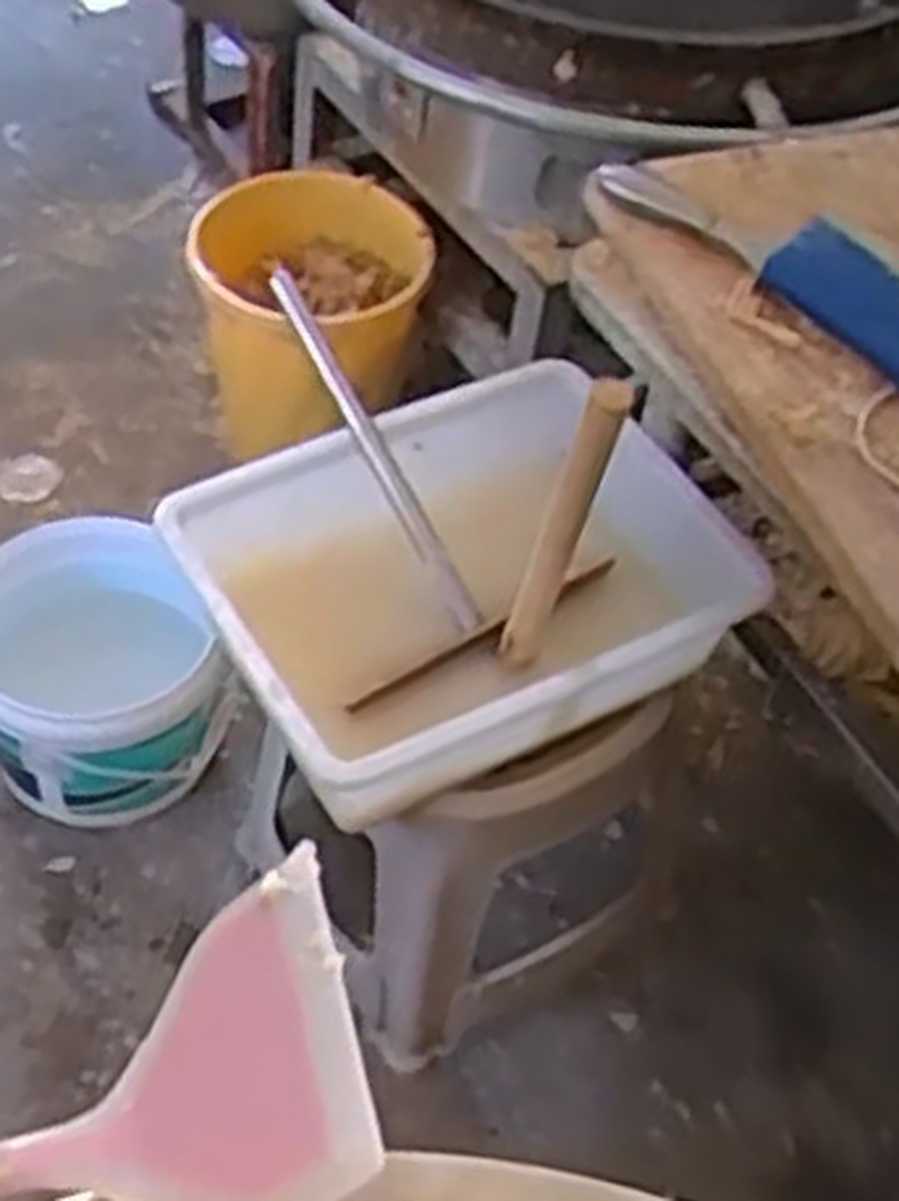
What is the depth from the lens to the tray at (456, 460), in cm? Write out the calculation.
Edge pixels: (241, 678), (685, 475)
Physical size across the view ≈ 33.6 cm
Apparent size = √((685 − 241)² + (678 − 475)²) = 488 px
Focal length ≈ 1520 px
Depth = focal length × physical size / apparent size = 1520 × 33.6 / 488 = 104.7 cm
